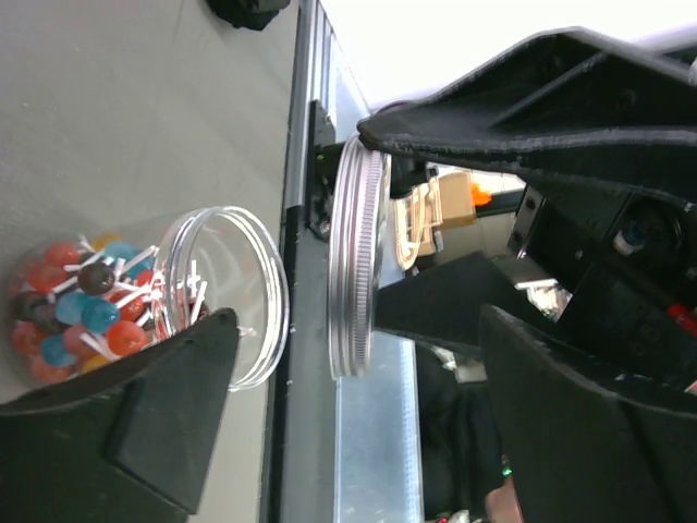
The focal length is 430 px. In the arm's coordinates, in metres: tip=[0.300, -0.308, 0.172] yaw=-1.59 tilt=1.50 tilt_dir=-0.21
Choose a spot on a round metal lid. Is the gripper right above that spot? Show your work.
Round metal lid: at (362, 191)
Going straight down, the gripper lands at: (51, 361)
Offset right in the image ≈ -0.042 m (measured in the arm's xy plane; from this camera angle, the point appears right of the landing spot)
Offset up in the image ≈ 0.019 m
Image right, in the arm's axes = (cos(yaw), sin(yaw)) = (cos(-1.59), sin(-1.59)) = (-0.019, -1.000)
Image up, in the arm's axes = (-sin(yaw), cos(yaw)) = (1.000, -0.019)
Move = offset right × image right + offset up × image up = -0.042 × (-0.019, -1.000) + 0.019 × (1.000, -0.019) = (0.020, 0.042) m
Target = tip + move = (0.300, -0.308) + (0.020, 0.042) = (0.320, -0.266) m
Length of the move = √(0.020² + 0.042²) = 0.047 m
Lined up (within 0.02 m)? 0.047 ≥ 0.02, so no
